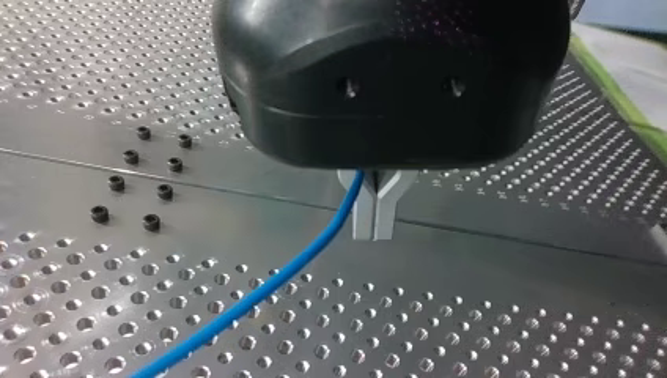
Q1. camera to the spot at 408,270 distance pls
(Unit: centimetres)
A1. 32.2 cm

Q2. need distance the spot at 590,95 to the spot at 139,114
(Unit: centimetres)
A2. 57.1 cm

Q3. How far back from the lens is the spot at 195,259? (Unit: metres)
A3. 0.287 m

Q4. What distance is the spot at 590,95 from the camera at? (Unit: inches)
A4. 25.6 in

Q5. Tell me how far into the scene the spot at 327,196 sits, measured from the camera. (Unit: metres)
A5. 0.360 m

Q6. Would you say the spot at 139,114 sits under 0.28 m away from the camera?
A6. Nope

